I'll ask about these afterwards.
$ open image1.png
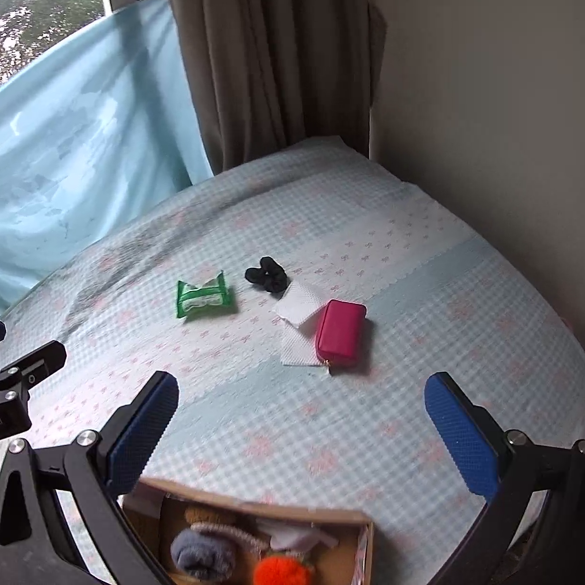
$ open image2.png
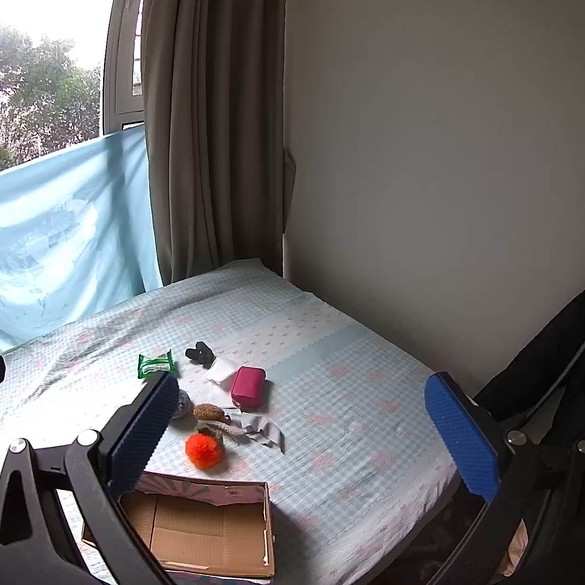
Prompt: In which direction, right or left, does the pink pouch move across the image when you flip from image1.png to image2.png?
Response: left

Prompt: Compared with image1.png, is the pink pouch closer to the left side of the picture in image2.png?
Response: yes

